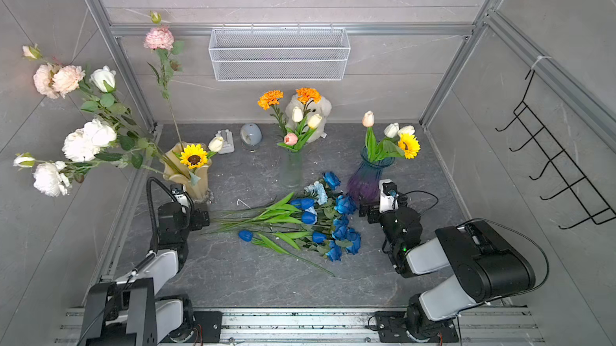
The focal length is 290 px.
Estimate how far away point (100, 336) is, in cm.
41.6
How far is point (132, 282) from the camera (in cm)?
46.7
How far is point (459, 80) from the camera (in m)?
1.07
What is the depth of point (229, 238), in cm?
90.8
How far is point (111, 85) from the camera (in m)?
0.71
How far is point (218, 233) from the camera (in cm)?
91.8
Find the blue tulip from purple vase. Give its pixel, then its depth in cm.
(283, 214), 87.8 cm
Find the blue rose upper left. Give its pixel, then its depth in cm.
(276, 241), 90.2 cm
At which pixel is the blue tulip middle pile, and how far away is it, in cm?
(317, 237), 86.5 cm
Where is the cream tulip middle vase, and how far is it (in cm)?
(297, 115), 83.0 cm
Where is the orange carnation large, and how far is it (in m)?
(305, 94), 0.829 m
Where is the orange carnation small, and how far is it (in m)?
(271, 98), 0.809 m
